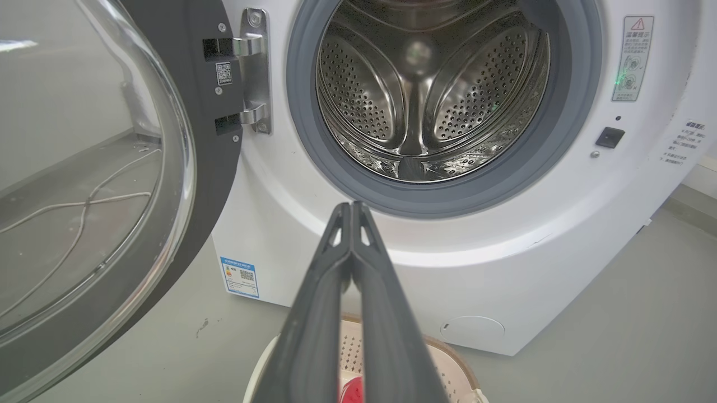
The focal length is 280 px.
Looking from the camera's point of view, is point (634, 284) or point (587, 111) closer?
point (587, 111)

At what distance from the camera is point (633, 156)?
30.4 cm

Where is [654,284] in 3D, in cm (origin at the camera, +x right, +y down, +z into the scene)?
(91.2, 27.6, 79.6)

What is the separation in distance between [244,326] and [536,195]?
22.96 inches

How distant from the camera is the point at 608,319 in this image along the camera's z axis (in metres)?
0.68

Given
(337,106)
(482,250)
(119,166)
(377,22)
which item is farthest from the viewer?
(337,106)

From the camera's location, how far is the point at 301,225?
438mm

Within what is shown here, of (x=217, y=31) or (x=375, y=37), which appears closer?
(x=217, y=31)

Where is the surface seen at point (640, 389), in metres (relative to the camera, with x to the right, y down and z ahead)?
(0.599, 0.412, 0.537)

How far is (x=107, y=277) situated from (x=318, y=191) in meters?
0.26

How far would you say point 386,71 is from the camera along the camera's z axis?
0.66m

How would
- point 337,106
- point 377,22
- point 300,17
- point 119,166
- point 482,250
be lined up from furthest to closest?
point 337,106 → point 377,22 → point 482,250 → point 300,17 → point 119,166

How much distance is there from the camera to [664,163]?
0.29 meters

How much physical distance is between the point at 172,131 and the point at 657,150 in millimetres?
469

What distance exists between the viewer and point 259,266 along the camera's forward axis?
51.7cm

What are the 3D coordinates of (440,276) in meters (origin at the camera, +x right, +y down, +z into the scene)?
(0.137, 0.135, 0.450)

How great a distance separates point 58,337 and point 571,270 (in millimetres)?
584

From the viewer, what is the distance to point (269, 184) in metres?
0.41

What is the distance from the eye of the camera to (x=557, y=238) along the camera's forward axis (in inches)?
14.55

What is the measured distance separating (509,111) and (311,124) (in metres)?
0.54

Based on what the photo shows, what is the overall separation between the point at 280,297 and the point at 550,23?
0.61 meters

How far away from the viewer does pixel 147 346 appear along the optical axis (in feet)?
1.69
